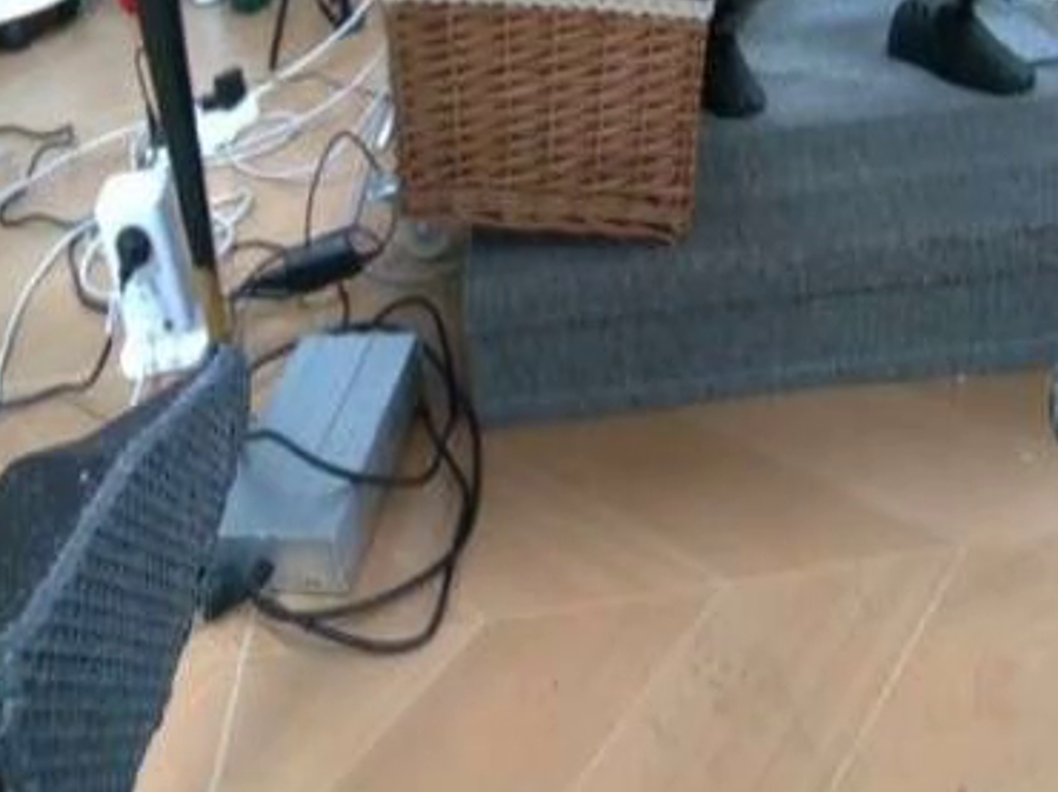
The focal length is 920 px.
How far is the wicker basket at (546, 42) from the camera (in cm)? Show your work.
Real size ≈ 28.7 cm
Edges: (390, 42), (704, 42)
Size in pixels = 704 - 390 = 314 px
Distance = focal length * real size / size in pixels = 920 * 28.7 / 314 = 84.1 cm
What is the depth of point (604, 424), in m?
0.913
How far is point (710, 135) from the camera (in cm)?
108.7
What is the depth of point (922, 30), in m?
1.174
